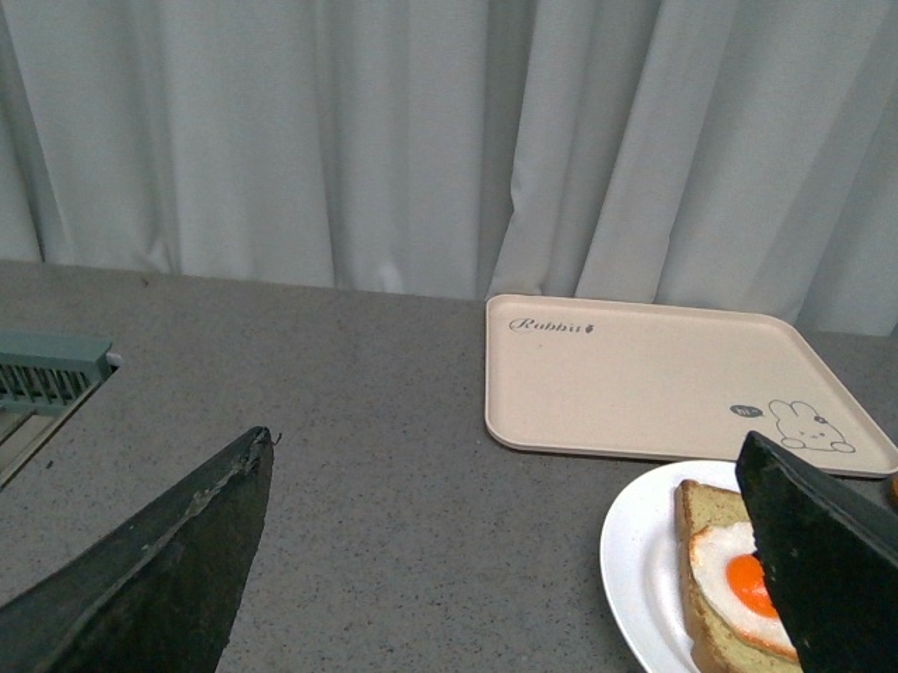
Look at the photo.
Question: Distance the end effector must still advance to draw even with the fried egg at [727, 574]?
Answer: 0.158 metres

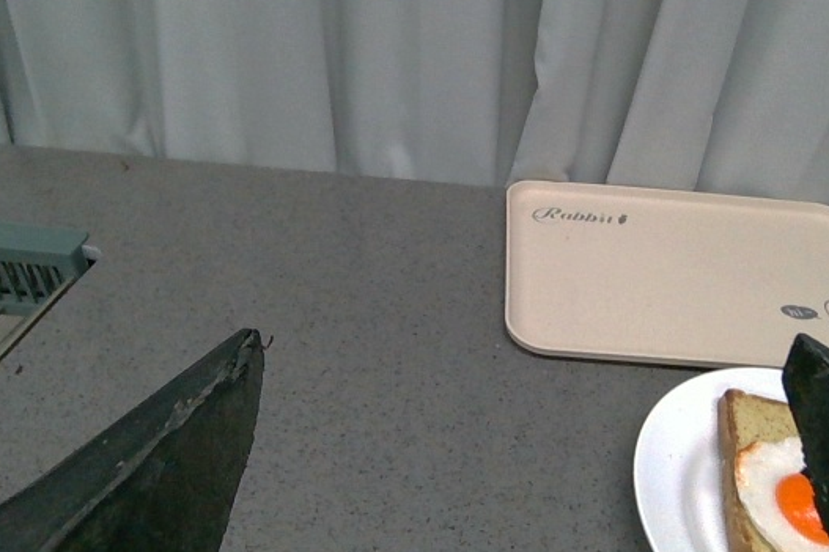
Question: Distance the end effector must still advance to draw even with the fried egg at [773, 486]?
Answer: 0.163 metres

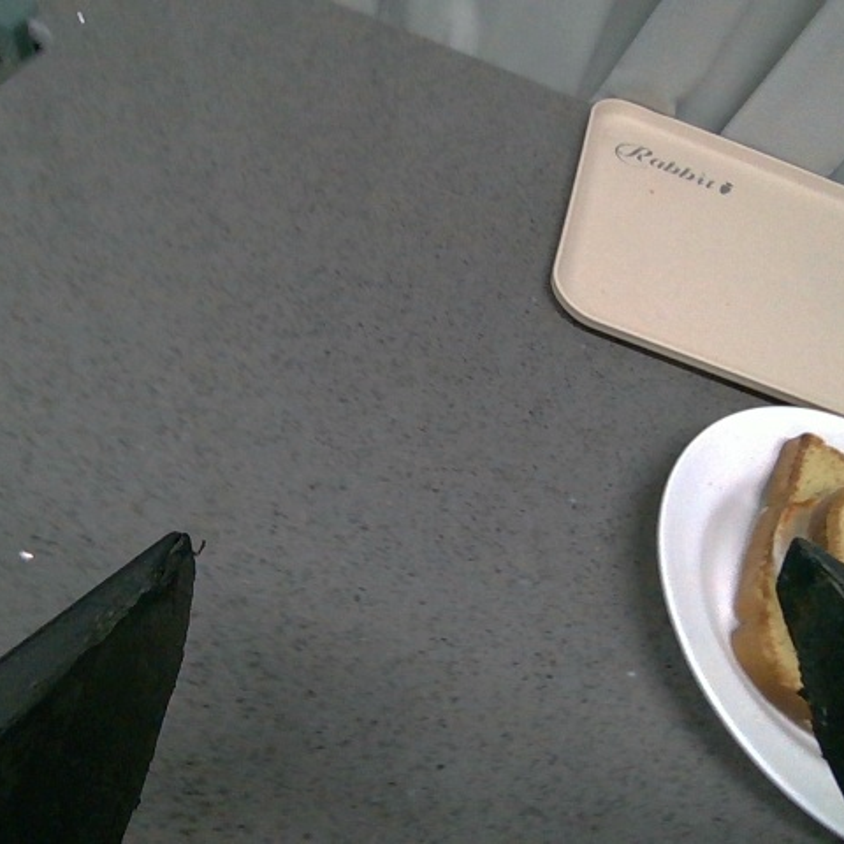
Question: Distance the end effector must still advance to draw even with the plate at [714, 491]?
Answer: 0.218 metres

